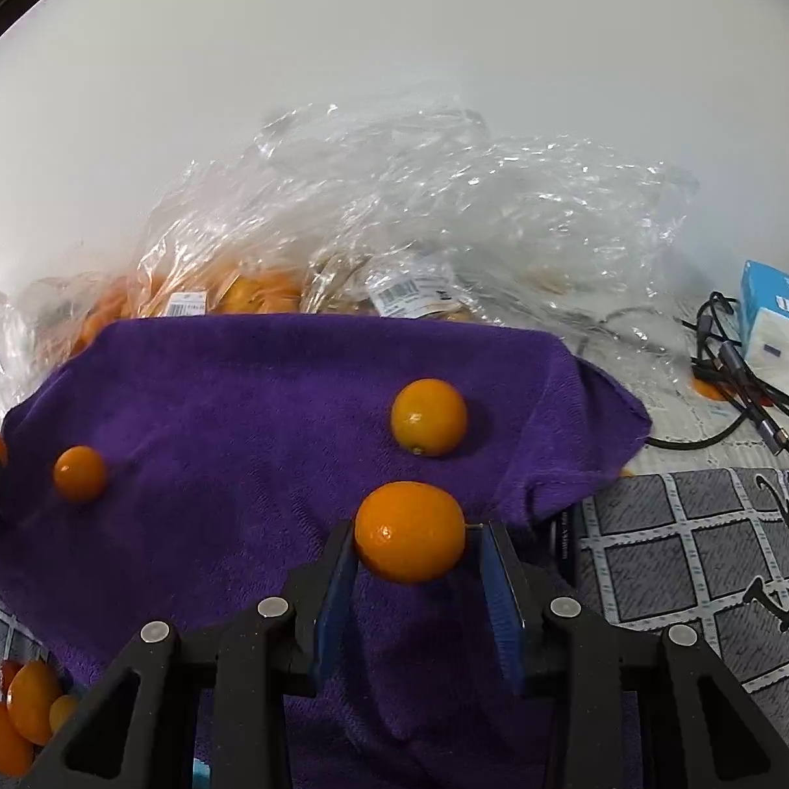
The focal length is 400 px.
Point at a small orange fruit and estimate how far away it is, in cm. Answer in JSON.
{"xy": [409, 528], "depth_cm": 10.5}
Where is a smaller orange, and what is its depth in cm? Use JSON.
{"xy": [80, 473], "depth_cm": 15.2}
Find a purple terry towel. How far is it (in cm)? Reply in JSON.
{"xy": [239, 434], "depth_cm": 19.5}
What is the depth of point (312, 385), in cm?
21.7
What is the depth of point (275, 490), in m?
0.169
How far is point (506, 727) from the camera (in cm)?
9.7
